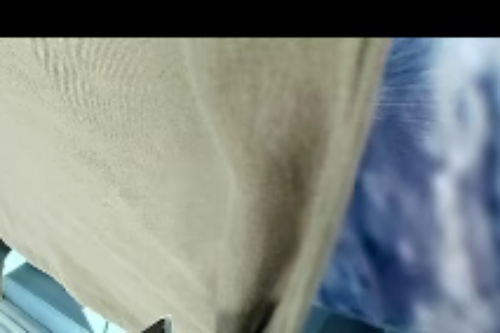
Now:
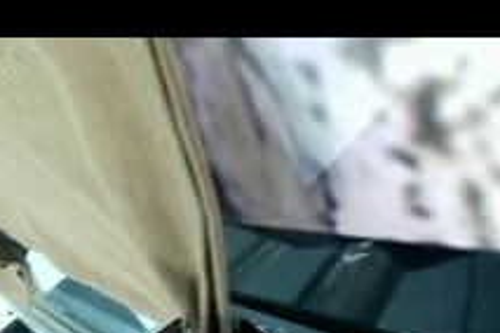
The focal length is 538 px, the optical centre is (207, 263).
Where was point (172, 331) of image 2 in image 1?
on the gripper
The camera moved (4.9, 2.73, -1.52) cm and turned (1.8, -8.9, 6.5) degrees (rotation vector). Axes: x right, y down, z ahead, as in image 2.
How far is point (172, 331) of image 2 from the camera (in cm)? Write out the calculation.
Match in image 1: it moves with the camera, so can't triangulate
Depth ≈ 18.6 cm
